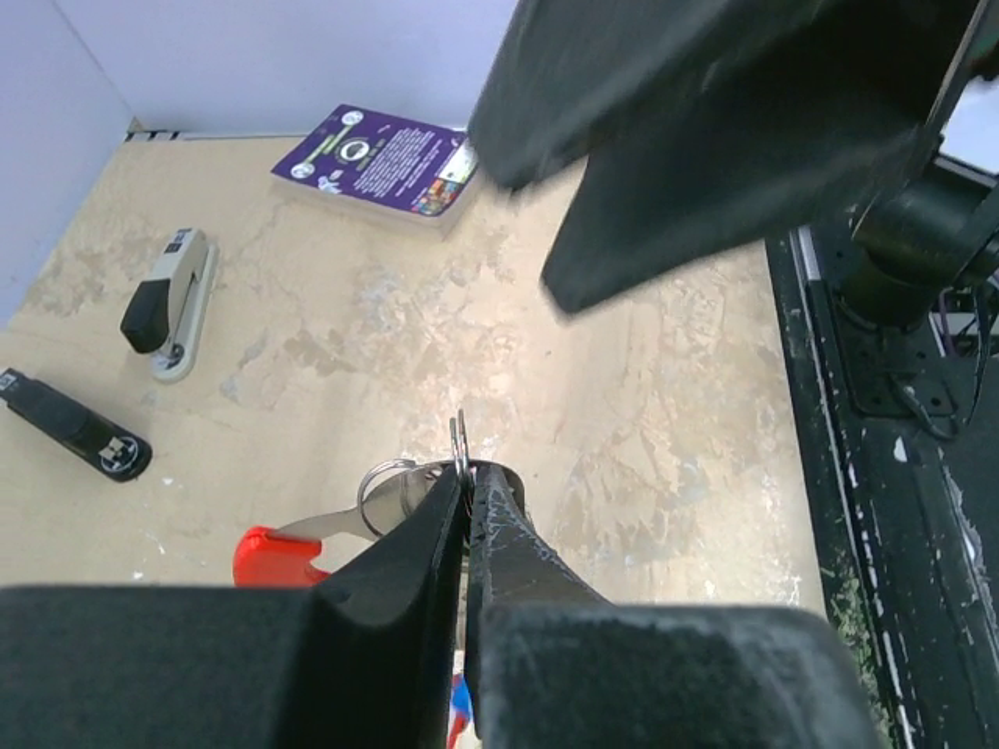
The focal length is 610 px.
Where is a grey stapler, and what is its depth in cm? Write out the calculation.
Position in the image: (164, 315)
Opposite edges: (134, 295), (205, 311)
Size in the image = √((205 − 134)² + (311 − 295)²) = 73 px
Actual size ≈ 6.3 cm
Distance = focal length × actual size / size in the image = 610 × 6.3 / 73 = 52.6 cm
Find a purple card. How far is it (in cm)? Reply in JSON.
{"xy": [383, 159], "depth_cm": 61.0}
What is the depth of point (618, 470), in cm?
44.1
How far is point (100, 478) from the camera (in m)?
0.476
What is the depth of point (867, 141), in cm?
11.9
